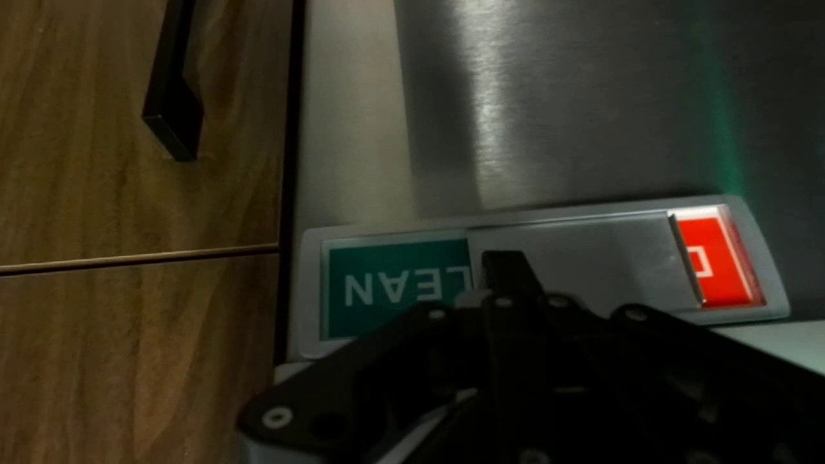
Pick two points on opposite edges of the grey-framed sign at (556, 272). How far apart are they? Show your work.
Actual size ≈ 17.9 cm
Edges: (296, 295), (771, 254)
Size in pixels = √((771 - 296)² + (295 - 254)²) = 477 px
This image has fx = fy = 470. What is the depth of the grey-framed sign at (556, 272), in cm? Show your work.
Distance from the camera = focal length · actual size / size in pixels = 470 · 17.9 / 477 = 17.6 cm
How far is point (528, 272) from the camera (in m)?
0.150
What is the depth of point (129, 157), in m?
0.244
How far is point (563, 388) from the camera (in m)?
0.099
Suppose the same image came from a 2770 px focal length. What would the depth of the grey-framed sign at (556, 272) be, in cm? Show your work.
Distance from the camera = focal length · actual size / size in pixels = 2770 · 17.9 / 477 = 103.9 cm
